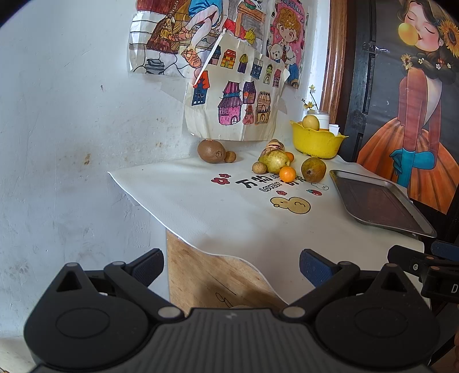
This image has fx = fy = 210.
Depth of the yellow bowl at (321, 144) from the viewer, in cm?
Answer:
Maybe 63.6 centimetres.
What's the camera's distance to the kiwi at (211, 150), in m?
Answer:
About 0.425 metres from the camera.
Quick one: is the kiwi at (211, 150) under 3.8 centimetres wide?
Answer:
No.
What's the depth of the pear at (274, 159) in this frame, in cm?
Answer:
Somewhere near 42.0 centimetres.
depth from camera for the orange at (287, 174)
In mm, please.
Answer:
The camera is 399 millimetres from the orange at (287, 174).
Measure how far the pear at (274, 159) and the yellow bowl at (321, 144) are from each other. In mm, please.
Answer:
roughly 314 millimetres
